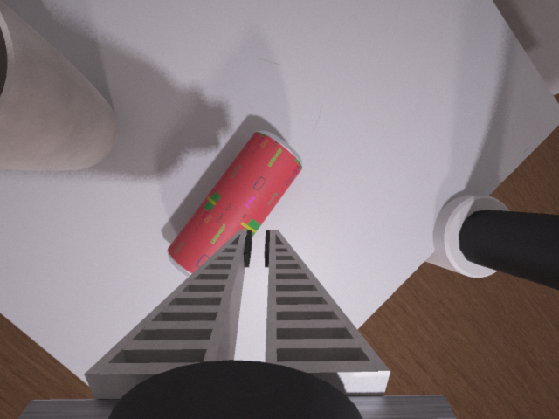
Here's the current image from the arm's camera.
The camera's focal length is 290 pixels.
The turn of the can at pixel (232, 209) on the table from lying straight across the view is 53°.
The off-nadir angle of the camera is 10°.
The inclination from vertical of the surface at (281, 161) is 77°.
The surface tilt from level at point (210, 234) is 11°.
